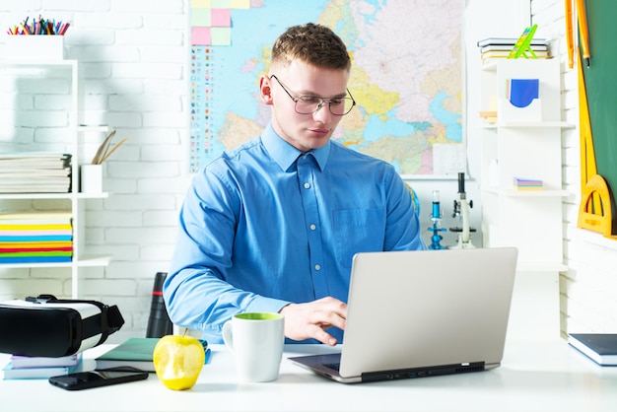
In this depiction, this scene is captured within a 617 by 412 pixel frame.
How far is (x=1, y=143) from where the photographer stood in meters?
3.50

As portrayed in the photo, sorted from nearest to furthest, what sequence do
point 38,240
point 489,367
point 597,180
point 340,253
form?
point 489,367 → point 340,253 → point 597,180 → point 38,240

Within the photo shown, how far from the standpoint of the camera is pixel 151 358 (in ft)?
4.23

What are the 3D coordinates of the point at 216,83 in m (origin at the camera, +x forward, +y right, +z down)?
(3.54, -0.46, -0.62)

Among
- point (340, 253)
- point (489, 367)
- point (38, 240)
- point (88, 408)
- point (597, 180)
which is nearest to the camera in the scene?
point (88, 408)

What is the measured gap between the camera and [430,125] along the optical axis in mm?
3578

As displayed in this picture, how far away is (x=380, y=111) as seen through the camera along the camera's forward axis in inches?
141

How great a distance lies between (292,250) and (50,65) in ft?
6.61

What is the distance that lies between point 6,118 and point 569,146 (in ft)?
8.81

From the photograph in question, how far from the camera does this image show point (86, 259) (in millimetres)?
3359

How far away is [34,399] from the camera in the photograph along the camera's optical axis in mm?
1133

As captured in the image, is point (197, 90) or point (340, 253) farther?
point (197, 90)

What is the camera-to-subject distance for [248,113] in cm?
355

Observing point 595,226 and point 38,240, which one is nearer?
point 595,226

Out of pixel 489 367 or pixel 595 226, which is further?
pixel 595 226

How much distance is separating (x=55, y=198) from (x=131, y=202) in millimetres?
364

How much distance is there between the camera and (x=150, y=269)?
3.59 m

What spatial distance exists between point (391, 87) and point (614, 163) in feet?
4.36

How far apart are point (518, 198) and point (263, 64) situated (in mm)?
1405

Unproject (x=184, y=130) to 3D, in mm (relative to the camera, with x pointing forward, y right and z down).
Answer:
(3566, -627, -382)

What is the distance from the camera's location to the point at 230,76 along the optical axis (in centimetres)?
354

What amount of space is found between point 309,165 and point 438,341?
781 millimetres

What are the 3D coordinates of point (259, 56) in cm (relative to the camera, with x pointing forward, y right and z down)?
(354, -25, -75)
